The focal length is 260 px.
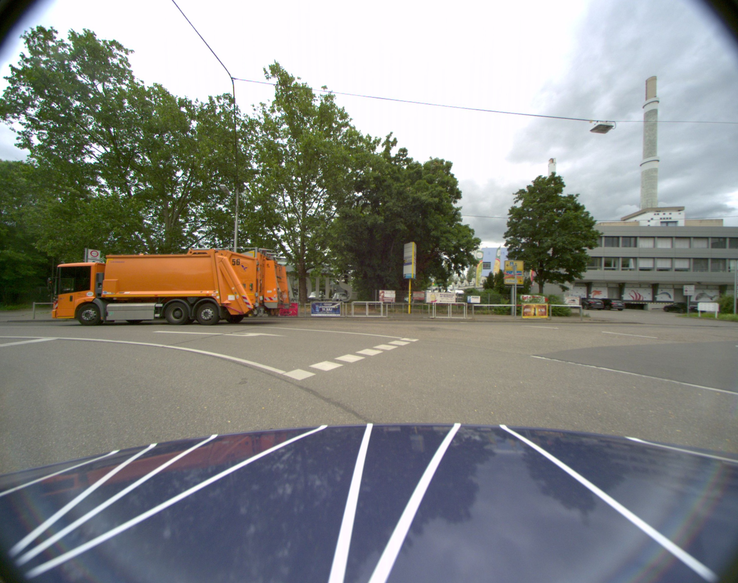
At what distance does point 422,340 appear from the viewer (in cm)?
872

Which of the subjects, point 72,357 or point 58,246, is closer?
point 72,357

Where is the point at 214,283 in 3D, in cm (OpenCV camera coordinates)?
(-675, -48, 1123)

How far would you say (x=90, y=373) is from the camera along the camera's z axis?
508 centimetres

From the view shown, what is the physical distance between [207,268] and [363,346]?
8293mm

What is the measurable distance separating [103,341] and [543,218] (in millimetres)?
27650

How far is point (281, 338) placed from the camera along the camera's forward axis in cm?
896

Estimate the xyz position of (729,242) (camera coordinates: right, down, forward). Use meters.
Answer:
(54.91, -7.85, 39.61)

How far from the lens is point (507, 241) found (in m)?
21.5

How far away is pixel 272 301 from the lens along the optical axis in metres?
11.6

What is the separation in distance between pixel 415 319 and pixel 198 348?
38.8ft

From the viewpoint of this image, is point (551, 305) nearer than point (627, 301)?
Yes

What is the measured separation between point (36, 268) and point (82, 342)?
27.6 meters

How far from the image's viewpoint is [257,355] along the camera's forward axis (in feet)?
21.4

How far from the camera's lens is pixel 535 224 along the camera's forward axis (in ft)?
67.2

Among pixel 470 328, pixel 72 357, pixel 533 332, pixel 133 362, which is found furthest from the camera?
pixel 470 328

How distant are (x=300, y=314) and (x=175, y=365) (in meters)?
10.6

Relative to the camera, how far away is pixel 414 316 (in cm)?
1767

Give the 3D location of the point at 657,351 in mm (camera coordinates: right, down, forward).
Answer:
(8648, 1706, 7815)

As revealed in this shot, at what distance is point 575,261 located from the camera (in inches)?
779

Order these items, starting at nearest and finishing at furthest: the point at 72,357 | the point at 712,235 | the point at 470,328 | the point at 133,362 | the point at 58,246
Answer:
the point at 133,362 → the point at 72,357 → the point at 470,328 → the point at 58,246 → the point at 712,235

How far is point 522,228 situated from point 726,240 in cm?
4462
